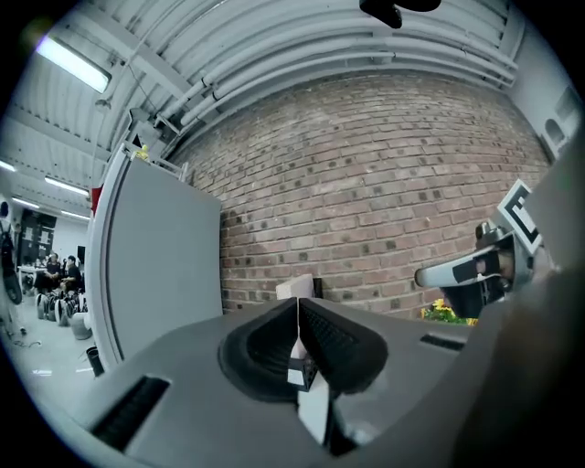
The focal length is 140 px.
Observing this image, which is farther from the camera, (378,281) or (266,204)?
(266,204)

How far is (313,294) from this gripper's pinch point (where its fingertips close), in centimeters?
43.3

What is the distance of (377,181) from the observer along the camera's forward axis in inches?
20.99

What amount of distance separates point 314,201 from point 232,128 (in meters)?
1.021

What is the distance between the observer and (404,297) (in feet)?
1.404

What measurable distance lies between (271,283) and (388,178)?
712 mm

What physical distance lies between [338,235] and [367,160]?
38.3cm

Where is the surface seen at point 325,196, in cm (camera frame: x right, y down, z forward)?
(13.9, -16.0, 59.9)

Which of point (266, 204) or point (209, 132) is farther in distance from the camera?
point (209, 132)

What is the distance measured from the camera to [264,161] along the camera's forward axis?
2.463 ft

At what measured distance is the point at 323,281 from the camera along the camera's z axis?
21.45 inches

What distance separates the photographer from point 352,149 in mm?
591

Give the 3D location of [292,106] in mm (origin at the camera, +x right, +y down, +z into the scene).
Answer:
(-13, -887, 778)

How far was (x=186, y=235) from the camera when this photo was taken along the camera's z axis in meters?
0.498

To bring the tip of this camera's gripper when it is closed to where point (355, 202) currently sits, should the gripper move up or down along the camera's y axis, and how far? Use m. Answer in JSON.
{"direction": "up", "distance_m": 0.178}

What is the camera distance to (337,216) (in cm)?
56.8

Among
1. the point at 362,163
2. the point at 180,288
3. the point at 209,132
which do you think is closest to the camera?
the point at 180,288

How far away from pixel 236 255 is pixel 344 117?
990 millimetres

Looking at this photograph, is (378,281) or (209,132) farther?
(209,132)

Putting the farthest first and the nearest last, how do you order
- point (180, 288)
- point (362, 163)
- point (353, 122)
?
1. point (353, 122)
2. point (362, 163)
3. point (180, 288)

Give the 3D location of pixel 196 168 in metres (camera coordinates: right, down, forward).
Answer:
(-0.881, -0.566, 1.018)

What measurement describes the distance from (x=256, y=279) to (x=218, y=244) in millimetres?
269

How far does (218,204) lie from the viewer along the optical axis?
0.701 meters

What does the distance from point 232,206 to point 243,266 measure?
36.1cm

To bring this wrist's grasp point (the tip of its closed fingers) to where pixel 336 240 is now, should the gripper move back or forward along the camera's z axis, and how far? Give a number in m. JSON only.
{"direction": "forward", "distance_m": 0.444}

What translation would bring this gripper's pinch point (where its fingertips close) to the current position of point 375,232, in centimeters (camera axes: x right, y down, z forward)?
(31.4, -5.0, 39.9)

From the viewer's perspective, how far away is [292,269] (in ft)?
1.952
